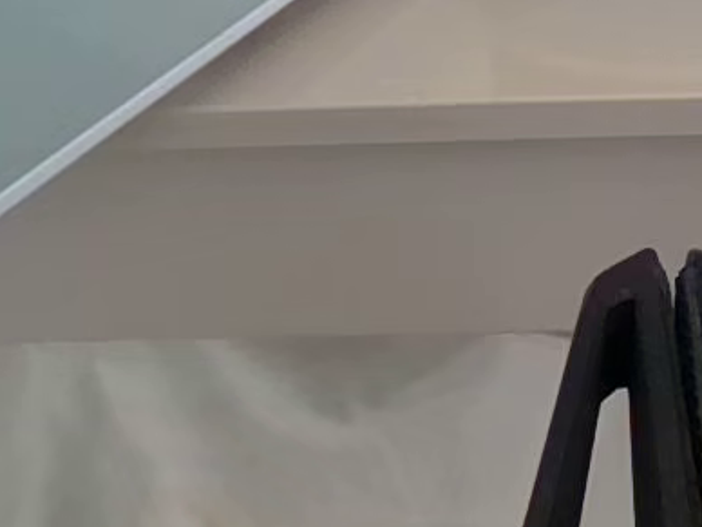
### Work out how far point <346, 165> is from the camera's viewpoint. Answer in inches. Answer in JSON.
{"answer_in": 15.7}

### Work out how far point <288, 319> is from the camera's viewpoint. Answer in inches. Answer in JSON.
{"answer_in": 17.7}

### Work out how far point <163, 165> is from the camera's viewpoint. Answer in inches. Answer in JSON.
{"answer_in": 16.2}

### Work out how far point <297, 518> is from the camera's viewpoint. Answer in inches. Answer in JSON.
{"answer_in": 25.7}

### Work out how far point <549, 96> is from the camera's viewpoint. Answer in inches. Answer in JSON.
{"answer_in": 14.7}

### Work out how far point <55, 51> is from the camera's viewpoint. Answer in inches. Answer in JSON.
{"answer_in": 12.5}

